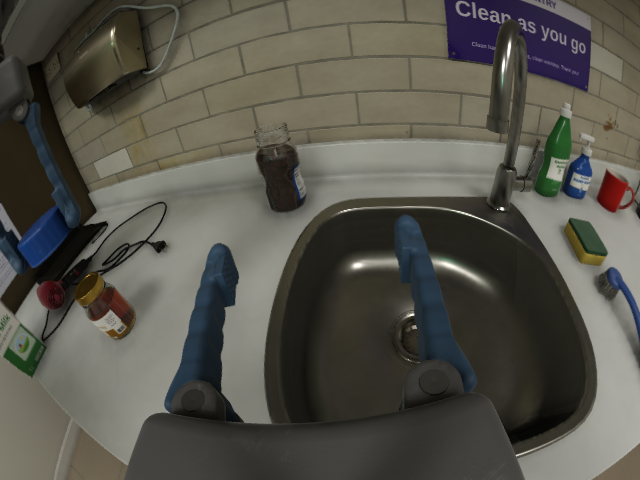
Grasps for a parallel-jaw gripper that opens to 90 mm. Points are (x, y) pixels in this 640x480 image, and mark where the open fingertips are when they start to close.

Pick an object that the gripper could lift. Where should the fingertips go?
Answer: [[573, 252], [605, 265]]

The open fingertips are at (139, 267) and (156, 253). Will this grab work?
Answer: No

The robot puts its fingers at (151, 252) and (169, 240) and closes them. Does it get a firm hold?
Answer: Yes

